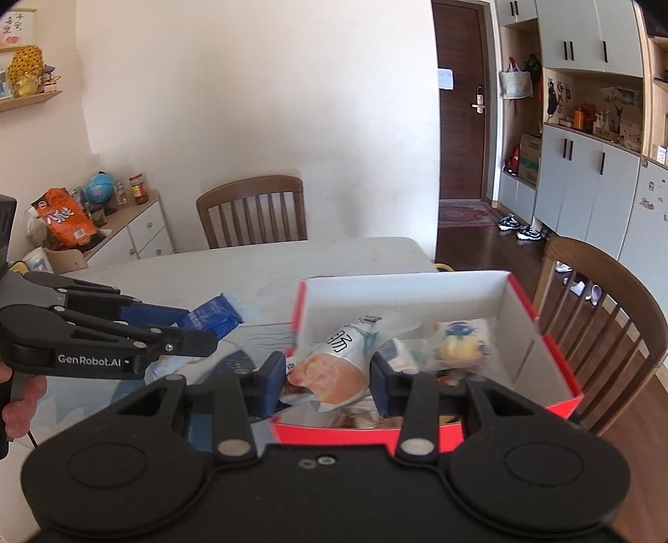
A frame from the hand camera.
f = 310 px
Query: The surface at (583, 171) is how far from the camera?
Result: 4.7 ft
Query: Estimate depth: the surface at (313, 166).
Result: 4.1 ft
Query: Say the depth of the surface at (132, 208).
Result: 3.9 ft
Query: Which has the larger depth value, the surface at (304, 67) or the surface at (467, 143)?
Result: the surface at (467, 143)
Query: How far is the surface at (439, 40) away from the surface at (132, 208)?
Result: 9.4 ft
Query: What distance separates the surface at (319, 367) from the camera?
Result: 0.5 ft
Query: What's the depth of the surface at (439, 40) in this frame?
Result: 6.8 ft
